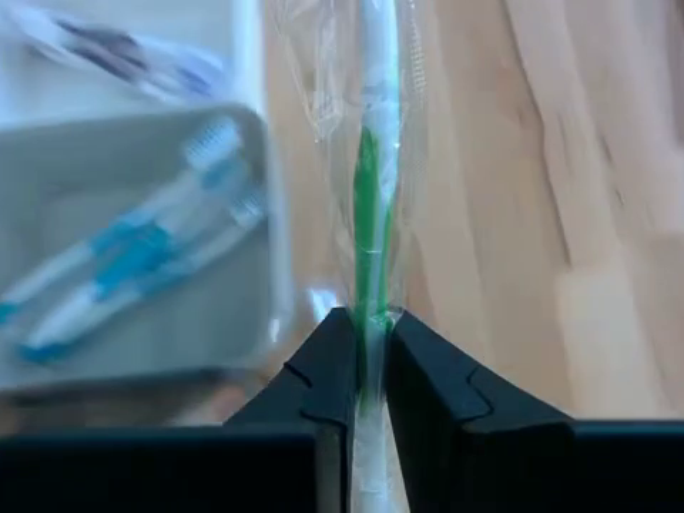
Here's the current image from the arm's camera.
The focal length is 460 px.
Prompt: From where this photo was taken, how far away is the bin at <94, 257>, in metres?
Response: 0.263 metres

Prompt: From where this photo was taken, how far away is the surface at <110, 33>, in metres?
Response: 0.282 metres

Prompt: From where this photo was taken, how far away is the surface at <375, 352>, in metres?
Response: 0.092 metres

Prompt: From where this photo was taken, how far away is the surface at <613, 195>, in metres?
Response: 0.296 metres

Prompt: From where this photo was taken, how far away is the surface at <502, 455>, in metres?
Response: 0.051 metres

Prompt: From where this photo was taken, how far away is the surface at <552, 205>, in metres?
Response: 0.298 metres

